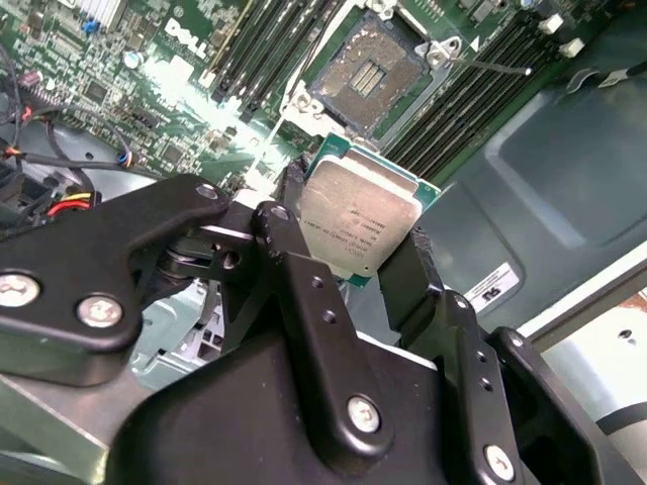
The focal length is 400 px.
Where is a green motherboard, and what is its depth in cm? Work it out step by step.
Position in the image: (218, 88)
Endpoints: (27, 91), (537, 91)
Size in pixels = 537 − 27 = 510 px
Real size ≈ 32.4 cm
Depth = focal length × real size ÷ size in pixels = 400 × 32.4 ÷ 510 = 25.4 cm
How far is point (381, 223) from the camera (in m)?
0.146
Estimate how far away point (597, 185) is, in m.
0.185
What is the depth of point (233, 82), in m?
0.244
